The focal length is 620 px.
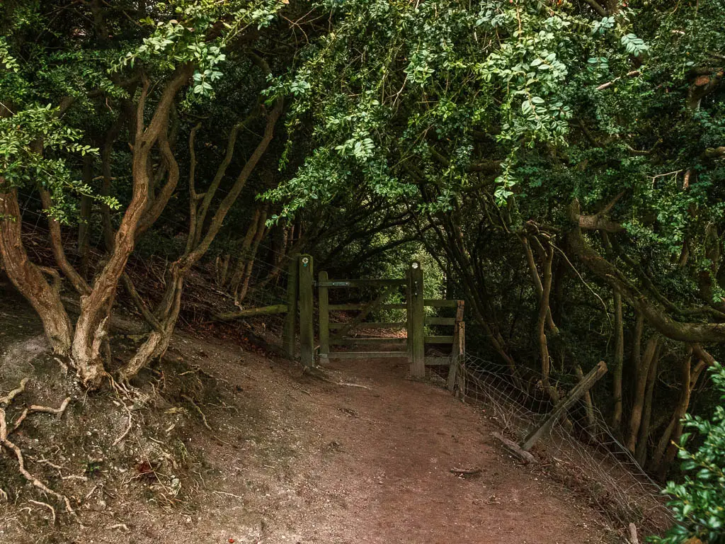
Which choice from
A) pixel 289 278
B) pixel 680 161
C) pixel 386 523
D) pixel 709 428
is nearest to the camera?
pixel 709 428

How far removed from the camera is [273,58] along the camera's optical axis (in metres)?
7.61

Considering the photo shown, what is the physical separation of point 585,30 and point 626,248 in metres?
3.38

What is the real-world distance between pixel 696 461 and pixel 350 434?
17.1 feet

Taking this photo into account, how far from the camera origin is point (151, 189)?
6.06m

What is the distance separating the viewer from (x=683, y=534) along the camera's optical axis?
6.87 ft

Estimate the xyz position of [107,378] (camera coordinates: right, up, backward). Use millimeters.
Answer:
(-2177, -911, -5270)

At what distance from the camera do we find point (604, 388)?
10172 millimetres

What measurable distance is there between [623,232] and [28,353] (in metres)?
5.96

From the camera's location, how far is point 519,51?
11.1ft

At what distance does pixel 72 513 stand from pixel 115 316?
3.47 meters

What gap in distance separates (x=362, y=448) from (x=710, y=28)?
499 cm

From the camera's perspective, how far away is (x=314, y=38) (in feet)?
19.4

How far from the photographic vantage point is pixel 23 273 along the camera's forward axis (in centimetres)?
496

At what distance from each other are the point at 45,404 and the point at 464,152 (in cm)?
377

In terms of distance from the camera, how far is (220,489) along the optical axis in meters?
5.12

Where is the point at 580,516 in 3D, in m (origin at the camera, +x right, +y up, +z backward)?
(1.99, -2.23, -5.64)

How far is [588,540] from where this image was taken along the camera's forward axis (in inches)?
204

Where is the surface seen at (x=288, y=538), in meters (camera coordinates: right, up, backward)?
(-0.57, -2.05, -4.73)

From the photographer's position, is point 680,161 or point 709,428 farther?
point 680,161

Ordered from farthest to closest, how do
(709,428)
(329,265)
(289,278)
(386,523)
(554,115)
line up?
(329,265) → (289,278) → (386,523) → (554,115) → (709,428)

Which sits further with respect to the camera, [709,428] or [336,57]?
[336,57]

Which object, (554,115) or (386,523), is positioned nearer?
(554,115)
